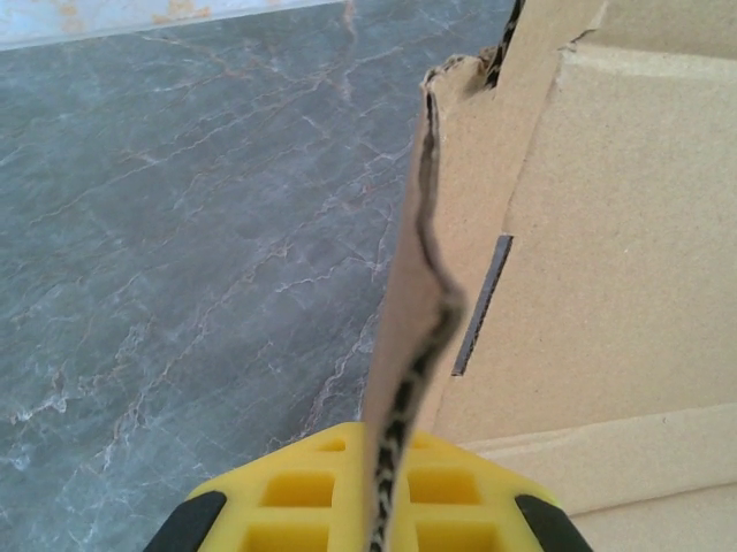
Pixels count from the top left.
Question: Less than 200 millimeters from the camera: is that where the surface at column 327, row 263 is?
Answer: No.

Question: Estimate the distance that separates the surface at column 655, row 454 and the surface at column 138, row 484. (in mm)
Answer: Best guess: 255 millimeters.

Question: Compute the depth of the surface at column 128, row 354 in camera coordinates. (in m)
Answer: 0.214 meters, roughly.

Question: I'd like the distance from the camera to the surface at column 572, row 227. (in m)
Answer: 0.149 meters or so.

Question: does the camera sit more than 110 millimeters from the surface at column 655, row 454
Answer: Yes.

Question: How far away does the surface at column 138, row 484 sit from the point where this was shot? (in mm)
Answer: About 194 millimeters from the camera.

